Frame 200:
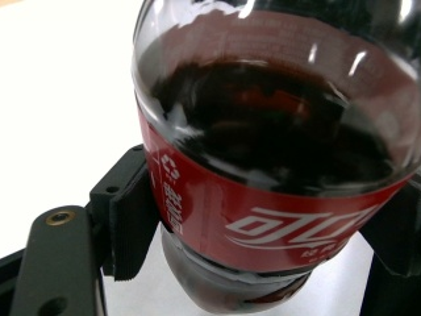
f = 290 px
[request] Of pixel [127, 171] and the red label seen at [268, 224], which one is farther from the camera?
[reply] pixel [127, 171]
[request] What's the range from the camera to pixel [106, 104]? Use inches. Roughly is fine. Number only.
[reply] 11
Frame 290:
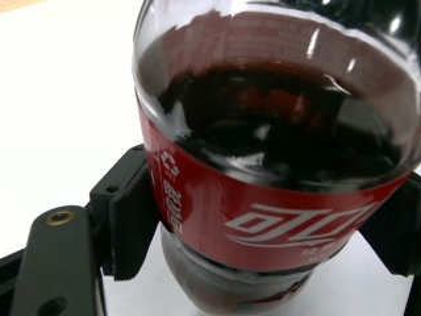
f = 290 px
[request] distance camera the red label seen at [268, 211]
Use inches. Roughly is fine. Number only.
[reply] 2
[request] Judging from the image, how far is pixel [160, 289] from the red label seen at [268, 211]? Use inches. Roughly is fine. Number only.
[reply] 5
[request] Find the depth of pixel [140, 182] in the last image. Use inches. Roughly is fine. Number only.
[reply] 3
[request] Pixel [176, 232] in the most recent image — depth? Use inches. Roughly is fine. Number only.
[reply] 3
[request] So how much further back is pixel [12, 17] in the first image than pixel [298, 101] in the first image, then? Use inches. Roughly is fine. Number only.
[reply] 13
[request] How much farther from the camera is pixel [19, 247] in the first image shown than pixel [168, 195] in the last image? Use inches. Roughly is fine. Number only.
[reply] 4
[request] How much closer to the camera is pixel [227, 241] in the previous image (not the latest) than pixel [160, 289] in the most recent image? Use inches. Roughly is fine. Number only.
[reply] 4
